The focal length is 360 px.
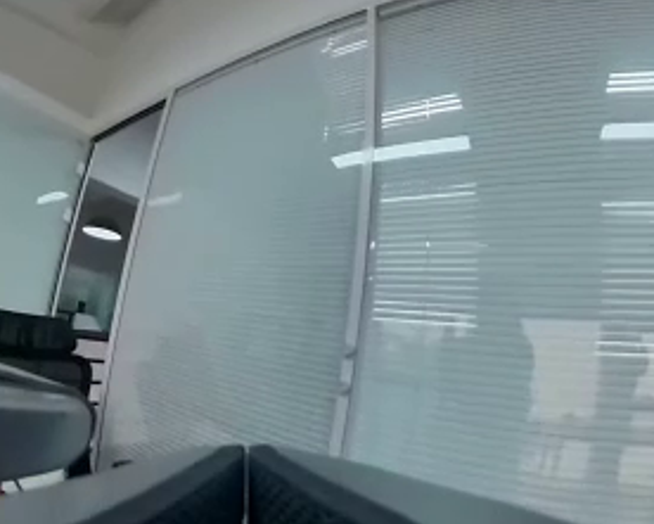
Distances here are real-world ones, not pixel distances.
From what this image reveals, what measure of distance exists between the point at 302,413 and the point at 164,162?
125.7 centimetres

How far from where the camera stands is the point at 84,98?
200.5 cm

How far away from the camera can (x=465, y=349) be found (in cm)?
80.6

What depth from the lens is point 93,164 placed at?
2.04m

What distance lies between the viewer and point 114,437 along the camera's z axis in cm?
121.5

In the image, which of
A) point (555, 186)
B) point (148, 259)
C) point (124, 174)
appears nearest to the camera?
point (555, 186)

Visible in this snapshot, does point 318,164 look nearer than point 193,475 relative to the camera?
No

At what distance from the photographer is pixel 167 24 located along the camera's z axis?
1896 millimetres

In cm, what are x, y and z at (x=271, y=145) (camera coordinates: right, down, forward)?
(-18.8, -41.5, 122.9)

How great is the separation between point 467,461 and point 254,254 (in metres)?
0.83

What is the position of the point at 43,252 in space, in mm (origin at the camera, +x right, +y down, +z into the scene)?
(-1761, -71, 1789)

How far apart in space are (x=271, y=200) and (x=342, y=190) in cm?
25.4

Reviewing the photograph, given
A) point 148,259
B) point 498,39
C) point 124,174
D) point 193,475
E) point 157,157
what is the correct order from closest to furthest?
1. point 193,475
2. point 498,39
3. point 148,259
4. point 157,157
5. point 124,174

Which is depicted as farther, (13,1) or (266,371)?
(13,1)

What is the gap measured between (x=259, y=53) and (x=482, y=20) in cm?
87.4

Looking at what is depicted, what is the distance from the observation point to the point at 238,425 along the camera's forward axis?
999mm

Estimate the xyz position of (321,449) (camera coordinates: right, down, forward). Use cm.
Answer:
(0.0, 48.8, 87.7)

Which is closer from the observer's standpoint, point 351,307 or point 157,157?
point 351,307

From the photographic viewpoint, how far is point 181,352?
116.9 centimetres

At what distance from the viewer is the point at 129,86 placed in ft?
6.25

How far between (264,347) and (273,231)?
1.205 ft

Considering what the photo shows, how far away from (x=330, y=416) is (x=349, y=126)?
85.0 centimetres

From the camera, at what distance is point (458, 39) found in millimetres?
1005
